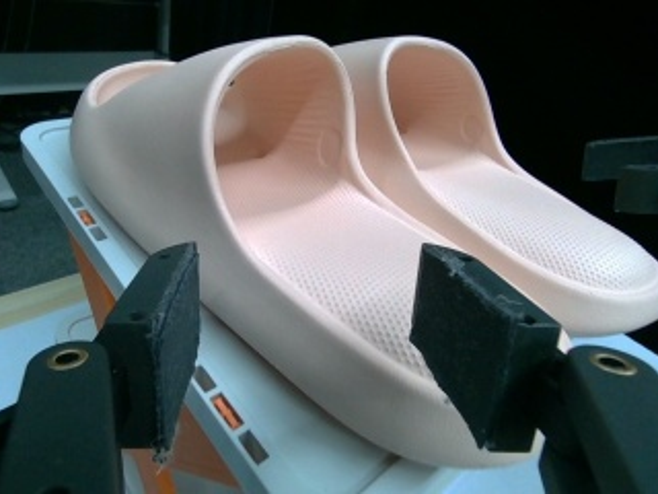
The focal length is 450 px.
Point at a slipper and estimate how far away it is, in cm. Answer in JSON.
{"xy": [441, 167], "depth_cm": 23.8}
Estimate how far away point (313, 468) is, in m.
0.12
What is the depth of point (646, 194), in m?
0.21
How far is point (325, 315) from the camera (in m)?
0.13
